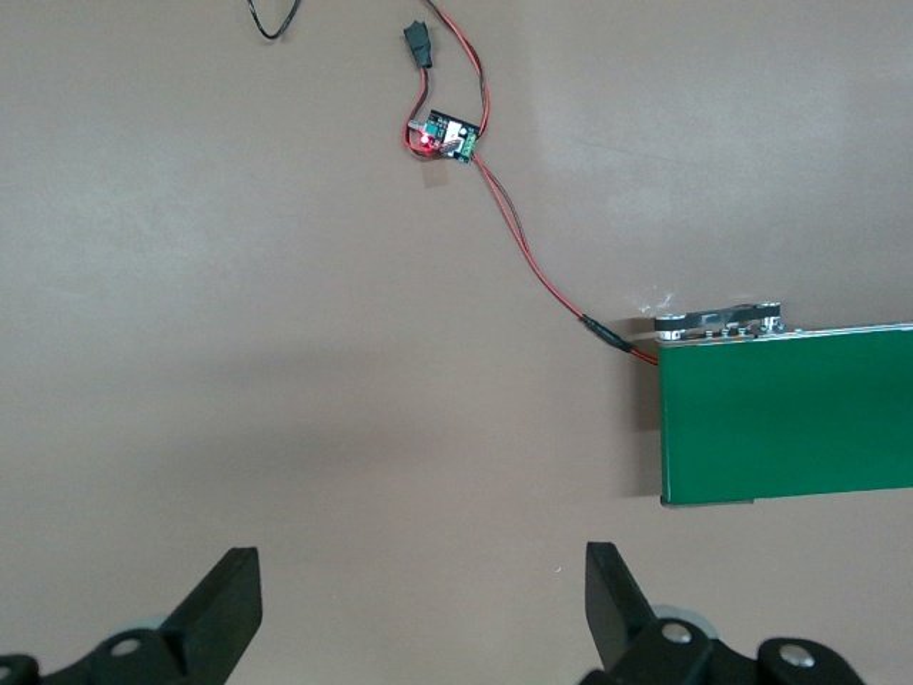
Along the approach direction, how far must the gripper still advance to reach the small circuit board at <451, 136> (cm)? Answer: 37.2
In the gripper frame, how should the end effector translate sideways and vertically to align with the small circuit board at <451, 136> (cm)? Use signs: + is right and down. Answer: (0.1, -22.9)
